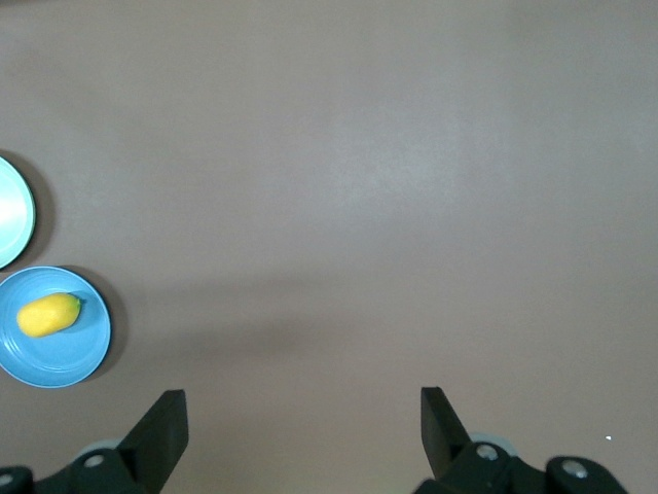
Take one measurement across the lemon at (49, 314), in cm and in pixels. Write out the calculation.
Real span ~ 5.4 cm
Edges: (43, 298), (56, 331)
Apparent span = sqrt((56 - 43)**2 + (331 - 298)**2) = 35 px
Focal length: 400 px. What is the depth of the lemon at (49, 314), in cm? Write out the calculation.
Depth = focal length * real span / apparent span = 400 * 5.4 / 35 = 61.7 cm
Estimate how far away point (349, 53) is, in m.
0.608
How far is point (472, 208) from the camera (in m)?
0.626
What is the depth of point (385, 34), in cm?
60.5
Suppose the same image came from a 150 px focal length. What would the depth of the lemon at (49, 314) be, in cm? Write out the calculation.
Depth = focal length * real span / apparent span = 150 * 5.4 / 35 = 23.1 cm
